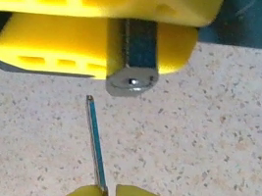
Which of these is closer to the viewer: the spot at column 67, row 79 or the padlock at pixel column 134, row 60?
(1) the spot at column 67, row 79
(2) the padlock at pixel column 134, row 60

2

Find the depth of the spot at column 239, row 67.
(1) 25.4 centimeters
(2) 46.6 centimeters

1

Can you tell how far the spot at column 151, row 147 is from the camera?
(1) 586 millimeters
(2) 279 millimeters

2

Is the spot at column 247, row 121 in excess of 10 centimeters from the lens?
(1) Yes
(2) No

1

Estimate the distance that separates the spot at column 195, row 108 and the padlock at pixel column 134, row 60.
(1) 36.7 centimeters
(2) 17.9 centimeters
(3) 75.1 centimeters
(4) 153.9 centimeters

2

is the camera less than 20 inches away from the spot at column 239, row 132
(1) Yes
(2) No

1

